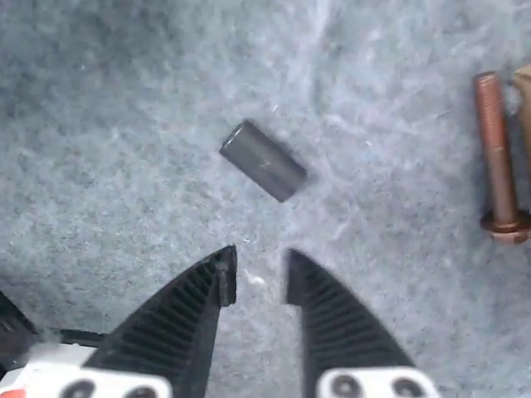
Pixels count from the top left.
will need to grip the short black sleeve, how wide is it
A: 0.02 m
B: 0.01 m
A
What's the depth of the bare copper bolt in this frame?
A: 0.16 m
B: 0.25 m
A
What is the real-world size of the short black sleeve at its longest (m)? Roughly is fine.
0.04 m
I want to know how far the short black sleeve is from the camera.
A: 0.57 m
B: 0.31 m
C: 0.09 m
D: 0.17 m
D
